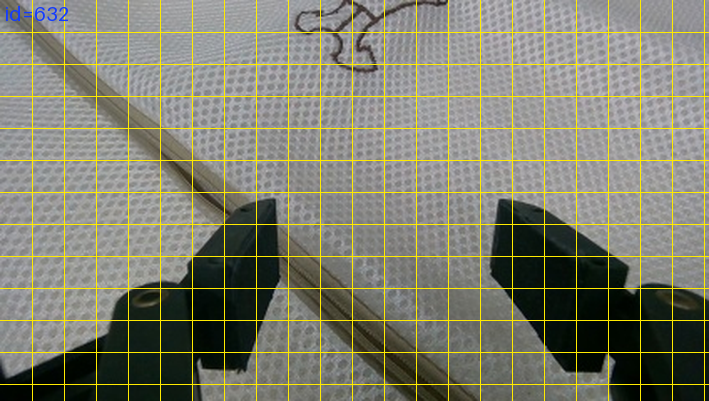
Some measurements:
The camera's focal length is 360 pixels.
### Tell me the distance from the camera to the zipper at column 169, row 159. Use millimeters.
145 millimetres from the camera.

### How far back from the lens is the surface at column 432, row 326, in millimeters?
It's roughly 120 millimetres from the lens.

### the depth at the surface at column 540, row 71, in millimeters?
Approximately 162 millimetres.

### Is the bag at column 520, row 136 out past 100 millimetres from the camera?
yes

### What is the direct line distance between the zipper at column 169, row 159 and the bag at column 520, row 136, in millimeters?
roughly 144 millimetres

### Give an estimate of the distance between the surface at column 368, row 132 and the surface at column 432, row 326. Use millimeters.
About 79 millimetres apart.

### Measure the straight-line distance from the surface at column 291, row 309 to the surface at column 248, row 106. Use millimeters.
Roughly 81 millimetres in a straight line.

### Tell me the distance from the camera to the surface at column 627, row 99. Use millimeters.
The camera is 154 millimetres from the surface at column 627, row 99.

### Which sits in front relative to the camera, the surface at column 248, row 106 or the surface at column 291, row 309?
The closer one is the surface at column 291, row 309.

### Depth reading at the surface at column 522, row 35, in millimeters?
It's roughly 170 millimetres from the lens.

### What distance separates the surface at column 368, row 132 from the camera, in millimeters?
Looks like 150 millimetres.

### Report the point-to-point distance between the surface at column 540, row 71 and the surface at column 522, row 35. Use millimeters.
21 millimetres or so.

